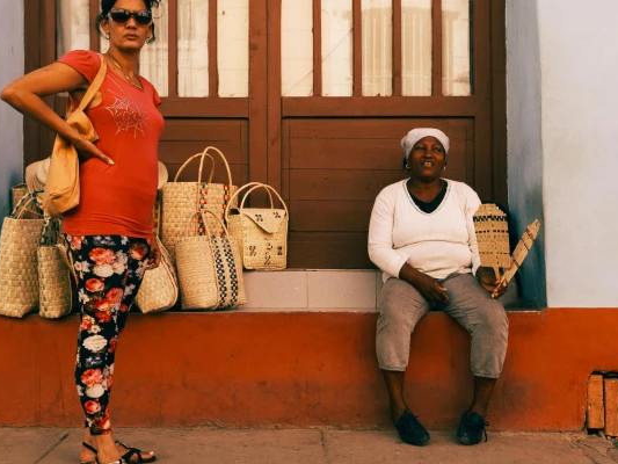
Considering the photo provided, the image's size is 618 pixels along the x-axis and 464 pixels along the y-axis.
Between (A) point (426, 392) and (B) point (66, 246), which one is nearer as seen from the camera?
(B) point (66, 246)

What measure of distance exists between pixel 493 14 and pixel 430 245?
1.52 metres

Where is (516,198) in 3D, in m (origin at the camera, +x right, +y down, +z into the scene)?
(1.16, -0.19, 4.80)

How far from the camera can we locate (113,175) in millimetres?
3358

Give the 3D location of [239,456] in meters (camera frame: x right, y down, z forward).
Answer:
(-0.32, 1.03, 3.89)

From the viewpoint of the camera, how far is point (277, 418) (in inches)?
172

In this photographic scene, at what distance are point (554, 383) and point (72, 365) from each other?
8.08 feet

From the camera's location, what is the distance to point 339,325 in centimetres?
436

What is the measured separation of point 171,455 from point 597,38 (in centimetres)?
297

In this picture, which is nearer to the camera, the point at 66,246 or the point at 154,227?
the point at 66,246

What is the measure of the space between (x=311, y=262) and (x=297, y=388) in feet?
2.77

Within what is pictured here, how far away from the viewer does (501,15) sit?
16.2ft

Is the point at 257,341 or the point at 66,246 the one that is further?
the point at 257,341

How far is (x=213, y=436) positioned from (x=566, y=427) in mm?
1790

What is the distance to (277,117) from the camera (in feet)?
16.2

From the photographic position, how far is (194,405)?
4.35 metres

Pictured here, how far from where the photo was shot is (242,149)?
494cm

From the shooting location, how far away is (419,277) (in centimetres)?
423

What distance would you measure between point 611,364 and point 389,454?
1.28 meters

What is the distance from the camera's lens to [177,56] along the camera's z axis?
4998 millimetres

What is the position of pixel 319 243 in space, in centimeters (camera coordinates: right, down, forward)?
(6, 6, 494)
